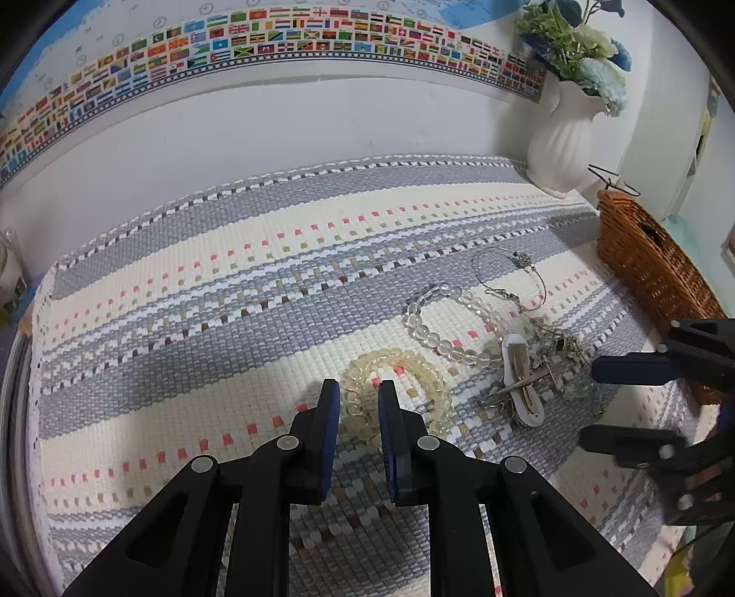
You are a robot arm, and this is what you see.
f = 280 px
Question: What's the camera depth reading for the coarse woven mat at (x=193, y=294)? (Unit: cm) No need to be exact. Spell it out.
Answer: Sixteen centimetres.

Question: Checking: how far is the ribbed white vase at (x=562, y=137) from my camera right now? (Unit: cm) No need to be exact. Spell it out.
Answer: Twenty-five centimetres.

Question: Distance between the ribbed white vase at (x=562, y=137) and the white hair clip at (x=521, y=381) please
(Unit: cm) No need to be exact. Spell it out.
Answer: Thirty-four centimetres.

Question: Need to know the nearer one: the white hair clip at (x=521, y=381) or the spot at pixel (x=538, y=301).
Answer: The white hair clip at (x=521, y=381).

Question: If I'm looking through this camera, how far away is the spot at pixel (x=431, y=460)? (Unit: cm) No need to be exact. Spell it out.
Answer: Seven centimetres.

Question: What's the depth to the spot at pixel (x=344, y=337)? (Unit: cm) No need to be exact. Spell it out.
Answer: Fifteen centimetres.

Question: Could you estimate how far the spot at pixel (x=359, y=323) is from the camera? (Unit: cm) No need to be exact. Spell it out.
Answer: Sixteen centimetres.

